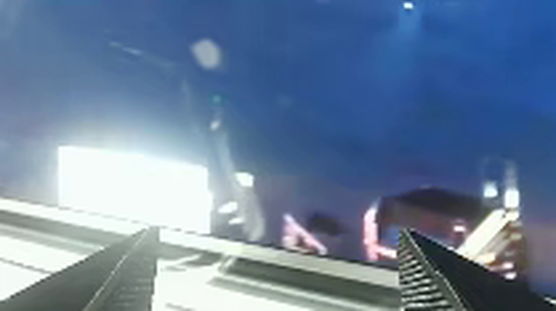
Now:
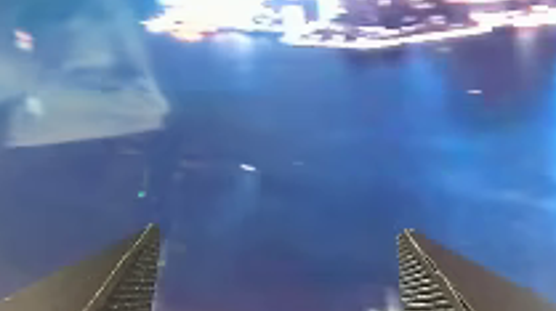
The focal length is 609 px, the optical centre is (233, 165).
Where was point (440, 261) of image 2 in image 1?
on the gripper
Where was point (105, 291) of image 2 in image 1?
on the gripper
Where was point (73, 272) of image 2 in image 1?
on the gripper
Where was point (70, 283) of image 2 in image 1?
on the gripper
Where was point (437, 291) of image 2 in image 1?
on the gripper
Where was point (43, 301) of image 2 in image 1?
on the gripper
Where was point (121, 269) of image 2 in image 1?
on the gripper
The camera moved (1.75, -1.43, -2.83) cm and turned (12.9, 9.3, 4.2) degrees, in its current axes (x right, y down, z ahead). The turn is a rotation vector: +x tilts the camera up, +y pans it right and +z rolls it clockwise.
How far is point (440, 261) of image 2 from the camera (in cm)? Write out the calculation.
Same point in image 1: it moves with the camera, so can't triangulate
Estimated depth ≈ 15.2 cm
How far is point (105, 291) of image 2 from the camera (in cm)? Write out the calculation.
Same point in image 1: it moves with the camera, so can't triangulate
Estimated depth ≈ 14.0 cm
